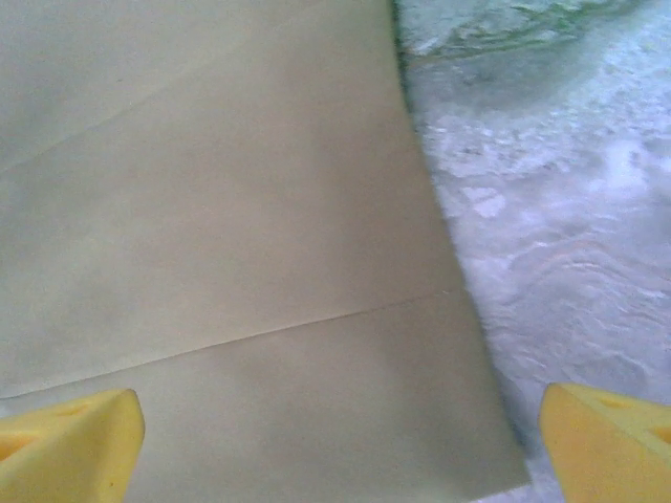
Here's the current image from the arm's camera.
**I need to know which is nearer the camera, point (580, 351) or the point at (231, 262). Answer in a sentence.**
Measured from the camera, the closer of point (580, 351) and the point at (231, 262) is point (580, 351).

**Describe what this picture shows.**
A creased tan sheet of cloth or paper lies on a pale, marbled surface, with a yellow gripper finger at each lower corner of the view.

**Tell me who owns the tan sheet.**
I can't tell who owns it from the photo.

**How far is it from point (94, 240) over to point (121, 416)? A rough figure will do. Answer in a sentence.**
Measured point to point, point (94, 240) and point (121, 416) are 20 cm apart.

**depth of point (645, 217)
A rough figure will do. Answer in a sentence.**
Point (645, 217) has a depth from the camera of 14 cm.

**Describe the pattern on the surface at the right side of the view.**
It has a mottled, marble-like pattern with wavy veins.

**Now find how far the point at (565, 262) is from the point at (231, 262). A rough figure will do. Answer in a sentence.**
The actual distance between the point at (231, 262) and the point at (565, 262) is close to 15 cm.

